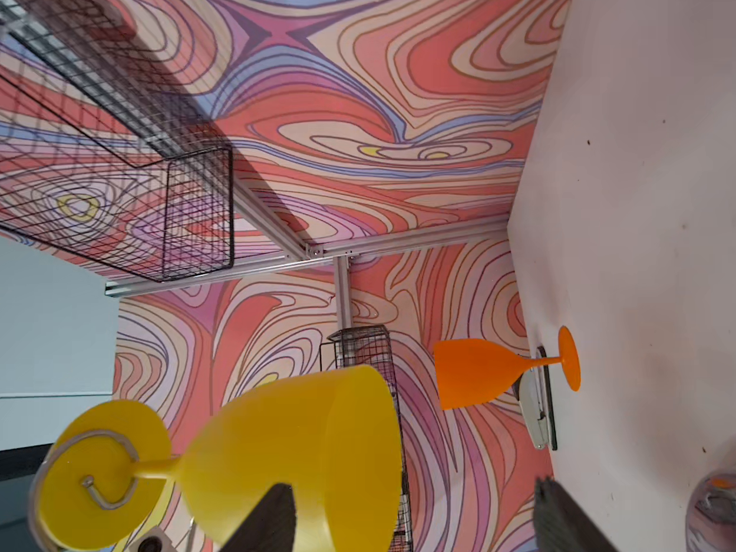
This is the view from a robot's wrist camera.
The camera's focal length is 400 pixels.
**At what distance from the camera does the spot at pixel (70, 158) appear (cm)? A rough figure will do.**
~60 centimetres

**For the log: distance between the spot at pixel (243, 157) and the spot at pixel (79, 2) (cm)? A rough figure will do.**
~26 centimetres

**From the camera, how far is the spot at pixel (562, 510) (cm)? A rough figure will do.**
~8 centimetres

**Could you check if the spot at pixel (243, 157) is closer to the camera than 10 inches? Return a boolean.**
false

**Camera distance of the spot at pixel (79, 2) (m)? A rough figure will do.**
~0.37 metres

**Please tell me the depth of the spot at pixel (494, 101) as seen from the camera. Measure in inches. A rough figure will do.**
~20 inches

